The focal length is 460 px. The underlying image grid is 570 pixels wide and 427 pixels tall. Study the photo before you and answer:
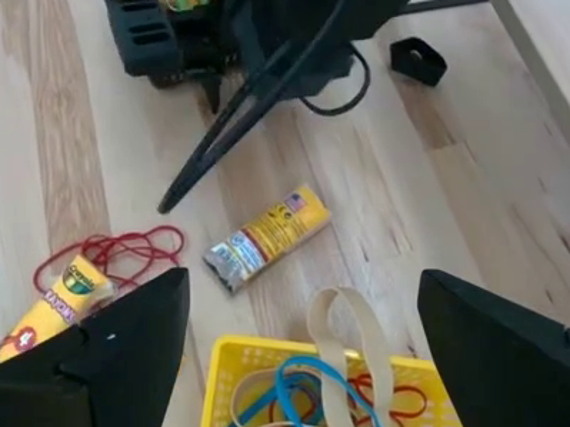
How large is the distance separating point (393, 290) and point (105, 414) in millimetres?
307

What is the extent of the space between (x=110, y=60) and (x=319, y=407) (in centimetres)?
32.9

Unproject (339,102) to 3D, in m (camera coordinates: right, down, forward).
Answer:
(0.047, -0.098, 0.407)

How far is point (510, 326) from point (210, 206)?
0.979ft

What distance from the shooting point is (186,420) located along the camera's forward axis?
11.82 inches

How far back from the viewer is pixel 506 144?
1.340ft

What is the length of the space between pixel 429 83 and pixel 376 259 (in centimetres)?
17.6

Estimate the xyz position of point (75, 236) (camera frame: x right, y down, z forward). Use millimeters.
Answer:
(-157, 17, 338)

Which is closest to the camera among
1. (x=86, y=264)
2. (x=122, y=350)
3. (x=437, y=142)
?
(x=122, y=350)

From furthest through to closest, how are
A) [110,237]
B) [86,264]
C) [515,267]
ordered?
[515,267], [110,237], [86,264]

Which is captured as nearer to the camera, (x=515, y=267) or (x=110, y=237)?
(x=110, y=237)

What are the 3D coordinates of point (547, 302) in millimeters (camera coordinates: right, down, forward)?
(198, 67, 359)

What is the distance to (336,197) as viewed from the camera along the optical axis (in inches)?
14.67

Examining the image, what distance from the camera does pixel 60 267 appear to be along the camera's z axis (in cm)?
32.8

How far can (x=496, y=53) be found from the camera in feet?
1.47

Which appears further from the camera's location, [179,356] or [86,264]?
[86,264]

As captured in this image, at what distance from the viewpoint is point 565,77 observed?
0.25 meters

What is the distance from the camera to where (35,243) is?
33.2cm

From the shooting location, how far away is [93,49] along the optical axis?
1.319 ft

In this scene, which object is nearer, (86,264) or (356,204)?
(86,264)

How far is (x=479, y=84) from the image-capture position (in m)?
0.43

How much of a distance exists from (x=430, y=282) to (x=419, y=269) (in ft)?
0.87

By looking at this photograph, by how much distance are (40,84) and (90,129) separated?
0.211 ft
